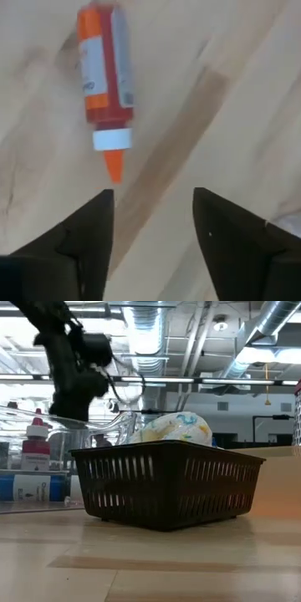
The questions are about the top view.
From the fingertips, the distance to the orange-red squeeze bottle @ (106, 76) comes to 102 mm.
